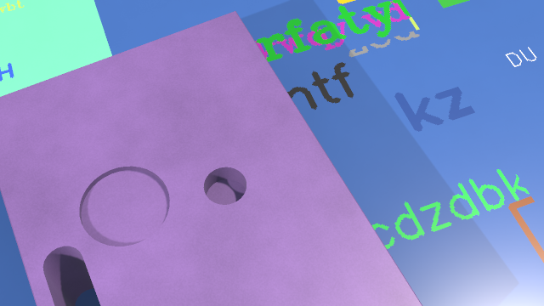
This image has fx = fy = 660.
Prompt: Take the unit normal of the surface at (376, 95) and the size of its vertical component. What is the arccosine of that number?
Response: around 0°

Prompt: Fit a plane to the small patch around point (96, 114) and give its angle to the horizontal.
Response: around 0°

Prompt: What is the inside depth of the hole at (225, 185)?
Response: around 1.2cm

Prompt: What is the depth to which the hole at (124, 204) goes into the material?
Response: around 0.3cm

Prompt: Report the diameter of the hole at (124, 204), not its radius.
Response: around 4.2cm

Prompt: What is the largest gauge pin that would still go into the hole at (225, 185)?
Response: around 2.0cm

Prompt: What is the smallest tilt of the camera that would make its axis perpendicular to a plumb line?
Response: around 58°

